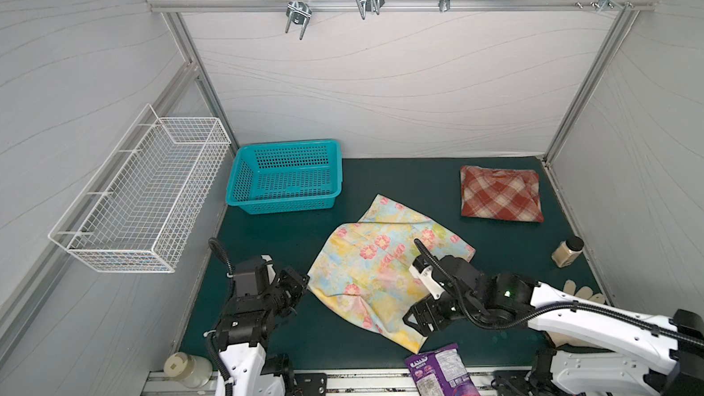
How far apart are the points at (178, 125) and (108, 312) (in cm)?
42.7
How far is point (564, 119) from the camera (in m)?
1.139
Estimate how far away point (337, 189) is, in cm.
102.0
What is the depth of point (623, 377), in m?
0.519
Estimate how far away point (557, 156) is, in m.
1.248
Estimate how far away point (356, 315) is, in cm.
83.4
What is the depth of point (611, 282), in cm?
96.8
